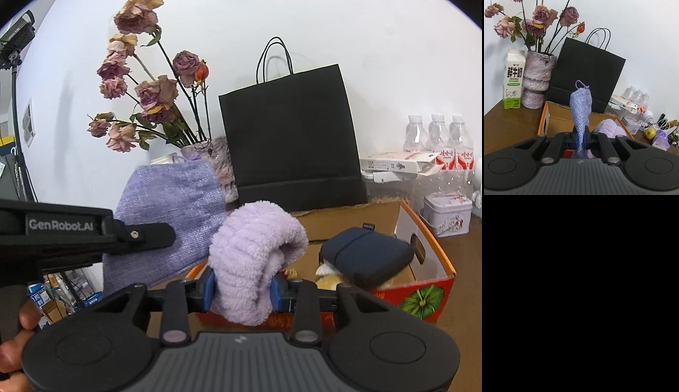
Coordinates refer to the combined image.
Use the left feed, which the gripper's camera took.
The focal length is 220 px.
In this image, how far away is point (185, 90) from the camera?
400 mm

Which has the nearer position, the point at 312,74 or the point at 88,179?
the point at 312,74

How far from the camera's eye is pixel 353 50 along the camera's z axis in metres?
0.338

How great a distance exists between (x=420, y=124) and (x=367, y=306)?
468 millimetres

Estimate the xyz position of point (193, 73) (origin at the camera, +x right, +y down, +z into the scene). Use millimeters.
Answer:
(-86, -254, 332)

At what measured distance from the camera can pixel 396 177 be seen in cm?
32.1

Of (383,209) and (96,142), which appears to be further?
(96,142)

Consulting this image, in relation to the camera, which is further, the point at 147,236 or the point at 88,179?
the point at 88,179

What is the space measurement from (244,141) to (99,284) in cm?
147.6

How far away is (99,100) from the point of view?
0.676 m

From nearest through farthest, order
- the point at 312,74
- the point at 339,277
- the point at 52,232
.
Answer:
the point at 52,232
the point at 339,277
the point at 312,74

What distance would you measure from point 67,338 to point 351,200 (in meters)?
0.420

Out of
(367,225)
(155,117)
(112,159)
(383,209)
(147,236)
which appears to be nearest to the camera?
(147,236)

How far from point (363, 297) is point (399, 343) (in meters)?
0.032

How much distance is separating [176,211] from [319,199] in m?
0.299

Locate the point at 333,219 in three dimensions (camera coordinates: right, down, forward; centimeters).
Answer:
(17.1, 0.4, 39.2)

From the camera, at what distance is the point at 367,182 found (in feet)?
1.180

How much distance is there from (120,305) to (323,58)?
53.9 cm

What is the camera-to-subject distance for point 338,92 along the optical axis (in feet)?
0.995

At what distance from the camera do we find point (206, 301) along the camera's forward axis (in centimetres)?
9.5

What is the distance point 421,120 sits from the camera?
1.033 feet

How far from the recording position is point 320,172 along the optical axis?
38.3 centimetres

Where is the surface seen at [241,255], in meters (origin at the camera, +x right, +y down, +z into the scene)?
(0.000, 0.020, 0.114)
